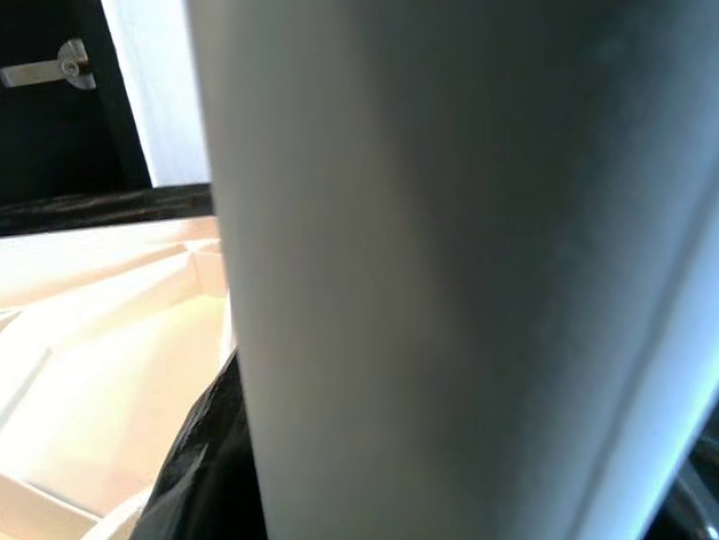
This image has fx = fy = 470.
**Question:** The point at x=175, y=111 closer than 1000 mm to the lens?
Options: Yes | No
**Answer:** Yes

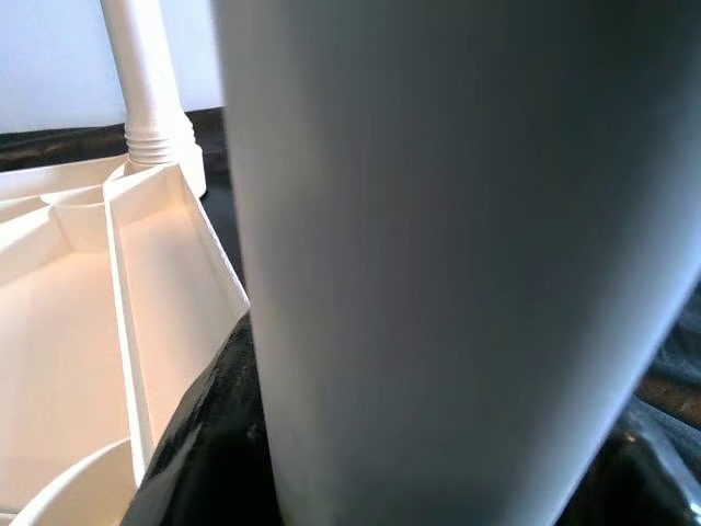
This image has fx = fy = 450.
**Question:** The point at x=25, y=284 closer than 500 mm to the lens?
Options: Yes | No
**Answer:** Yes

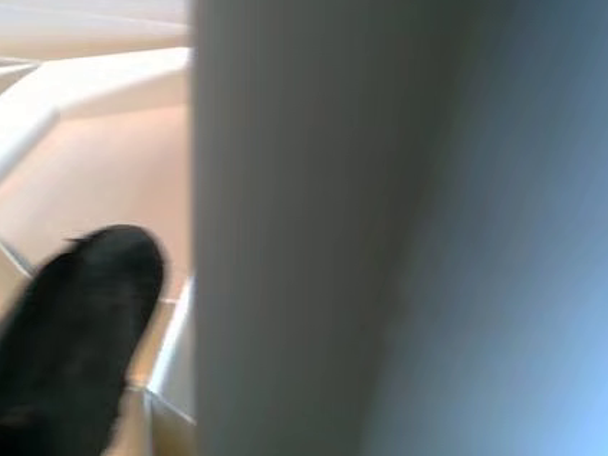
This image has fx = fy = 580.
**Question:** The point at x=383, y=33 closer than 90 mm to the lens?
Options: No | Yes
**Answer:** Yes

